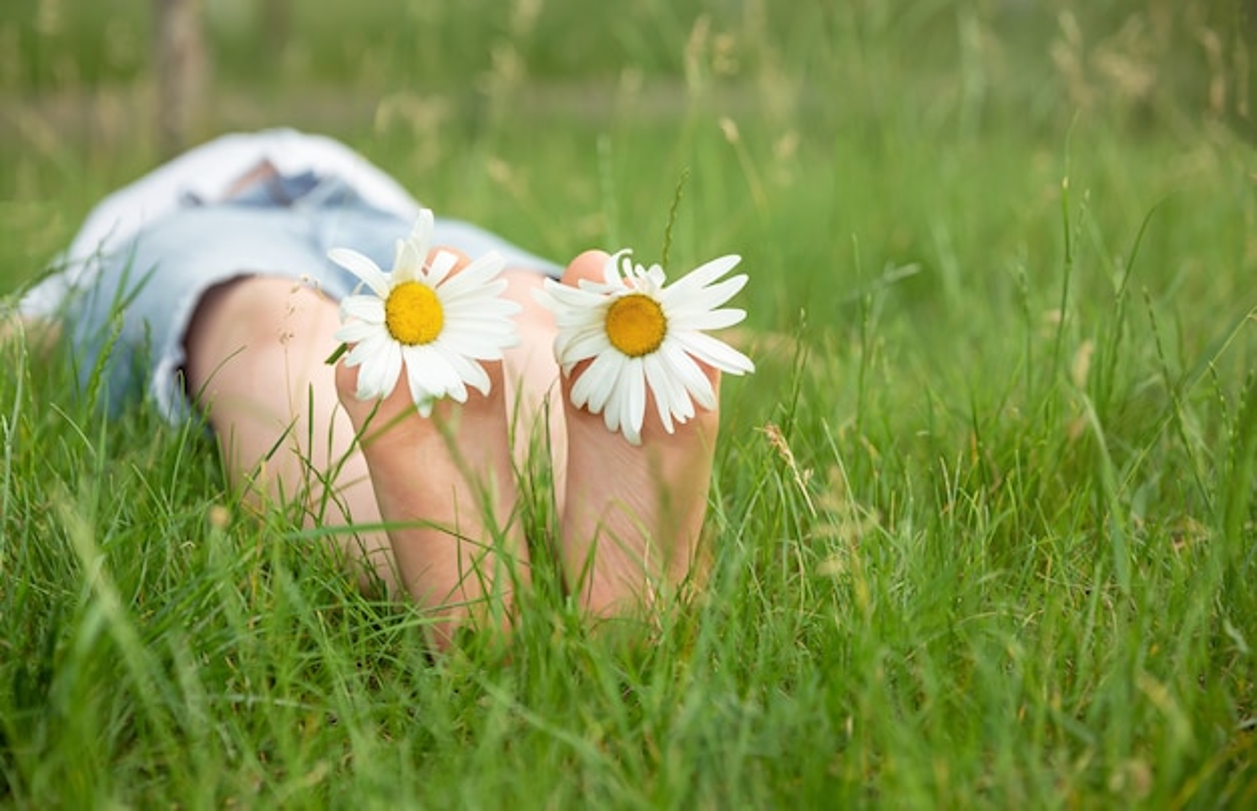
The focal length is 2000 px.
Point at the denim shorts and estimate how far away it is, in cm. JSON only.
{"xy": [221, 253], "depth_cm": 126.8}
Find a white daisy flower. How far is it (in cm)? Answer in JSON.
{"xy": [645, 340], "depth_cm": 93.4}
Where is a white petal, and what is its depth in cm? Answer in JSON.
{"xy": [637, 396], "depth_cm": 93.3}
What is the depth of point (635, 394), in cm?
93.3
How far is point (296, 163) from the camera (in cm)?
151.1
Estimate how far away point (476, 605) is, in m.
0.961
